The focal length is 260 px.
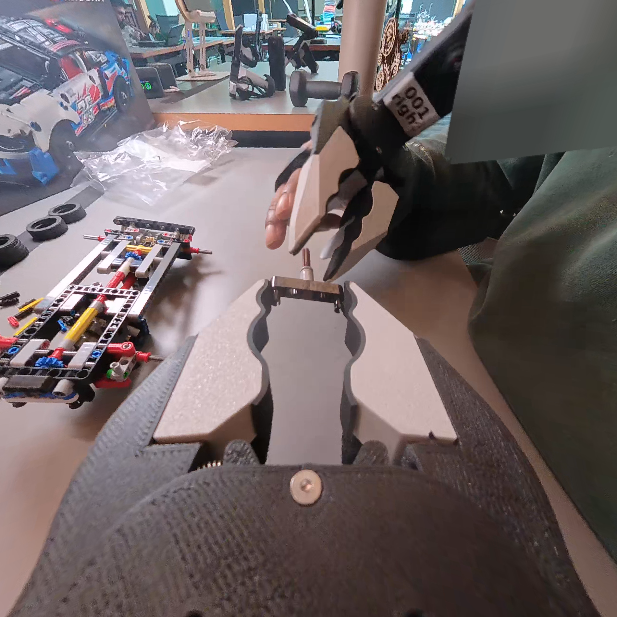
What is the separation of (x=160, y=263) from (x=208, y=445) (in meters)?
0.246

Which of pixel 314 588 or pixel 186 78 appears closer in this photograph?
pixel 314 588

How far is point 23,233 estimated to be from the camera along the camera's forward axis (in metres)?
0.378

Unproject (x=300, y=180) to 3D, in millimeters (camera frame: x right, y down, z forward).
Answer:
(-5, -80, 163)

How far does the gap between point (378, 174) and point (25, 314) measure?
14.56 inches

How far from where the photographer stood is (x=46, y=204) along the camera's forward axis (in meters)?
0.436

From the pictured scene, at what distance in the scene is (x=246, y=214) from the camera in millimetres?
411

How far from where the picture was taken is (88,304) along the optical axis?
8.70 inches

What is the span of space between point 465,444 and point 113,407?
24.3cm

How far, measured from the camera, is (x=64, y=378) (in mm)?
163

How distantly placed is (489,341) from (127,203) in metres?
0.547

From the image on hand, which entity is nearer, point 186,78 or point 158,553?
point 158,553

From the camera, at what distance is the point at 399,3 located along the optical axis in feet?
10.829

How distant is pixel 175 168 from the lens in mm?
477

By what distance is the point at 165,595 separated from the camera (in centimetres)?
3.8

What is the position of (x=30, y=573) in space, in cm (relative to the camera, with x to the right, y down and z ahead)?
(-15.3, 14.5, 14.3)
